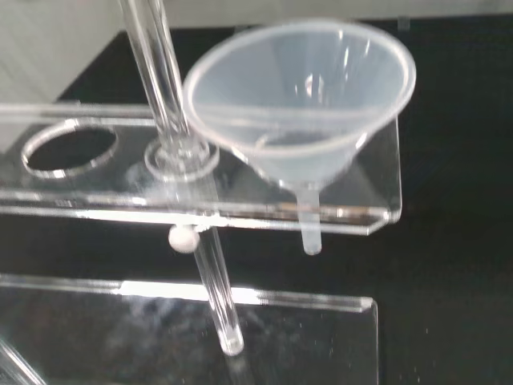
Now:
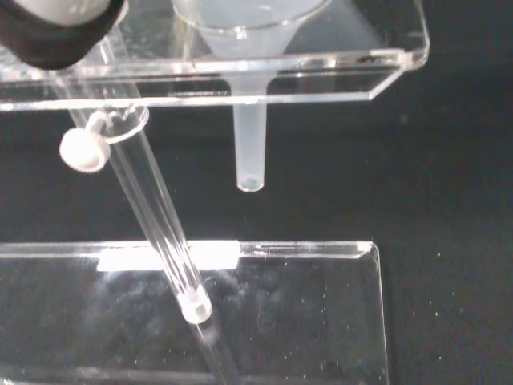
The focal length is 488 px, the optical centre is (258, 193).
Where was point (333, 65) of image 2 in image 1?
[346, 213]
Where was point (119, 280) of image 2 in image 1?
[170, 315]
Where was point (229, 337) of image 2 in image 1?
[256, 367]
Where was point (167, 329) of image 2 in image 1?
[208, 357]
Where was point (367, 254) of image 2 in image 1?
[368, 309]
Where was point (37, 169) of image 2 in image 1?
hidden
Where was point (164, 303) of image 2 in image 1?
[205, 336]
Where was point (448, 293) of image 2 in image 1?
[429, 346]
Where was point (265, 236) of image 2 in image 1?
[287, 287]
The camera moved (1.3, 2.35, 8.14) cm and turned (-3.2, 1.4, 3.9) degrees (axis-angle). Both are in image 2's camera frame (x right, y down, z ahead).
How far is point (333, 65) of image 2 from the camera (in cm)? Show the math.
Same point in image 1: (346, 213)
Lens distortion: small
Without the rotation = (346, 213) rotated by (3.2, -1.4, -3.9) degrees = (334, 180)
Shift in y = 180 - 65 = 115 px
Pixels from centre = 180 - 193 = -13 px
Depth = (focal length * move down - pixels from centre * move ahead) / shift = (488 * 2.35 - (-13) * 8.14) / 115 = (1146.8 - (-105.82)) / 115 = 1252.62 / 115 = 10.9 cm
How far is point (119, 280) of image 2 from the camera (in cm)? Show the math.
Same point in image 1: (170, 315)
Lens distortion: small
Without the rotation = (170, 315) rotated by (3.2, -1.4, -3.9) degrees = (166, 293)
Shift in x = 166 - 119 = 47 px
Pixels from centre = 166 - 258 = -92 px
Depth = (focal length * move right - pixels from centre * move ahead) / shift = (488 * 1.3 - (-92) * 8.14) / 47 = (634.4 - (-748.88)) / 47 = 1383.28 / 47 = 29.4 cm
